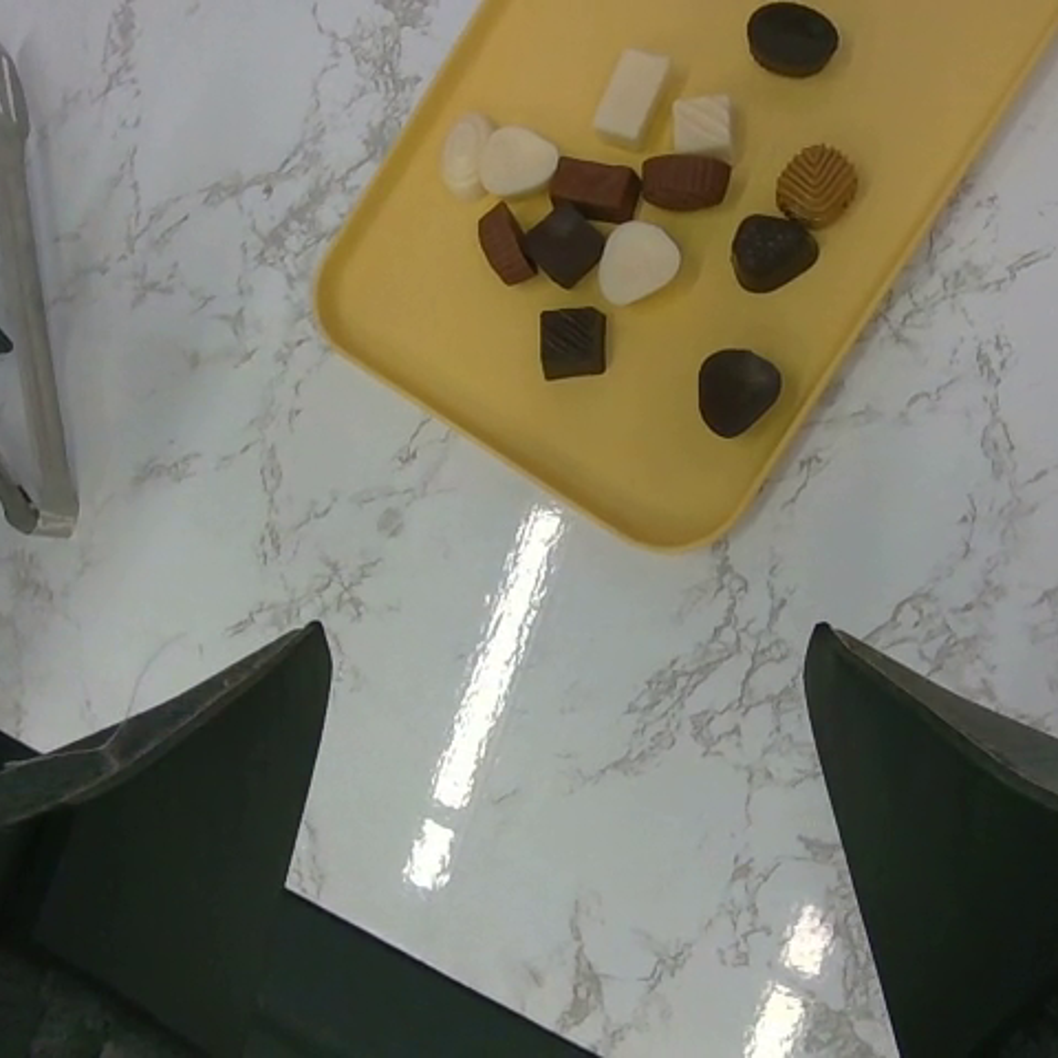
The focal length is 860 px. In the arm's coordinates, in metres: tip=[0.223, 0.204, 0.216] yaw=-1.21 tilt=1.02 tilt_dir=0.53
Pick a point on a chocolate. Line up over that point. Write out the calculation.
Chocolate: at (605, 192)
Where the gripper would land: (698, 646)
Gap right in the image ~ -0.032 m
Gap up in the image ~ 0.185 m
Image right, in the arm's axes = (cos(yaw), sin(yaw)) = (cos(-1.21), sin(-1.21)) = (0.353, -0.936)
Image up, in the arm's axes = (-sin(yaw), cos(yaw)) = (0.936, 0.353)
Move = gap right * image right + gap up * image up = -0.032 * (0.353, -0.936) + 0.185 * (0.936, 0.353) = (0.162, 0.095) m
Target = tip + move = (0.223, 0.204) + (0.162, 0.095) = (0.385, 0.299) m
Distance to move = sqrt(0.162**2 + 0.095**2) = 0.188 m
Lined up before moving (within 0.02 m)? 0.188 >= 0.02, so no
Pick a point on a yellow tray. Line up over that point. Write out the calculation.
Yellow tray: at (922, 78)
Where the gripper would land: (698, 646)
Gap right in the image ~ 0.095 m
Gap up in the image ~ 0.225 m
Image right, in the arm's axes = (cos(yaw), sin(yaw)) = (cos(-1.21), sin(-1.21)) = (0.353, -0.936)
Image up, in the arm's axes = (-sin(yaw), cos(yaw)) = (0.936, 0.353)
Move = gap right * image right + gap up * image up = 0.095 * (0.353, -0.936) + 0.225 * (0.936, 0.353) = (0.244, -0.009) m
Target = tip + move = (0.223, 0.204) + (0.244, -0.009) = (0.467, 0.195) m
Distance to move = sqrt(0.244**2 + (-0.009)**2) = 0.244 m
Lined up before moving (within 0.02 m)? 0.244 >= 0.02, so no
